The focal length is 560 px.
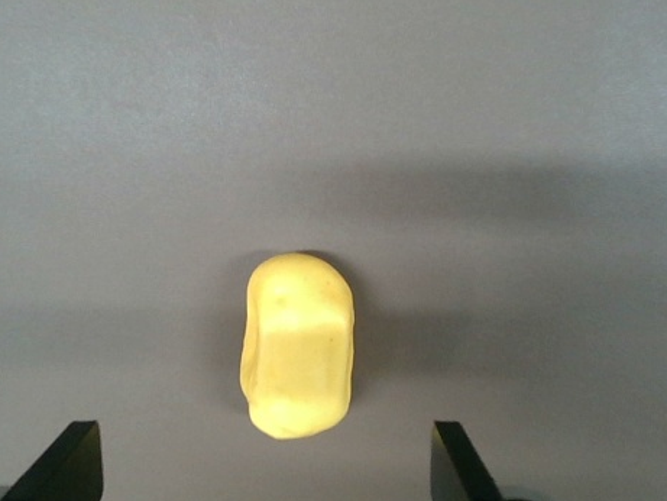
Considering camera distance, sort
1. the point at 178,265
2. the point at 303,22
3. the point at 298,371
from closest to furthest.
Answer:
the point at 298,371 < the point at 303,22 < the point at 178,265

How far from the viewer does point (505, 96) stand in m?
0.28

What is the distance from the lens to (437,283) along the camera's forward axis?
11.51 inches

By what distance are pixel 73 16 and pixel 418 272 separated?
21.5 cm

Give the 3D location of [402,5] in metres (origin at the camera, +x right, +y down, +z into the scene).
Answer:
(0.033, -0.117, 0.268)

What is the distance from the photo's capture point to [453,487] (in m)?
0.13

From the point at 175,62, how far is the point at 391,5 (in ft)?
0.36

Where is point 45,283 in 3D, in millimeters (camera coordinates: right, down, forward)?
(-155, 18, 292)

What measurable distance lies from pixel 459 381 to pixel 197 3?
0.23 m

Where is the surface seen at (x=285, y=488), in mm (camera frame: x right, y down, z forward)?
(-27, 133, 313)

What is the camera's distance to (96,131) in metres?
0.28

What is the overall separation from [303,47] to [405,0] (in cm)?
5.3

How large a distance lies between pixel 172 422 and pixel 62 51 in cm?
20.3

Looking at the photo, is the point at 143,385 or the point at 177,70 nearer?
the point at 177,70

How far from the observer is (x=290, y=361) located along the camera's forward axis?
245 millimetres

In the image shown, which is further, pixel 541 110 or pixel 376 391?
pixel 376 391

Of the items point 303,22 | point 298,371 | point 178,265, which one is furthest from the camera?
point 178,265

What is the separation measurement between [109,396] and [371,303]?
0.15 m

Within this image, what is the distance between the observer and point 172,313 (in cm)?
29.5

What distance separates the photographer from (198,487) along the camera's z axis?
31.3 cm

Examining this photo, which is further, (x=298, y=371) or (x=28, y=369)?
(x=28, y=369)

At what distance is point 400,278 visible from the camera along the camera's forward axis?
0.958 feet

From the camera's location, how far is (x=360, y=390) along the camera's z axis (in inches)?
11.88
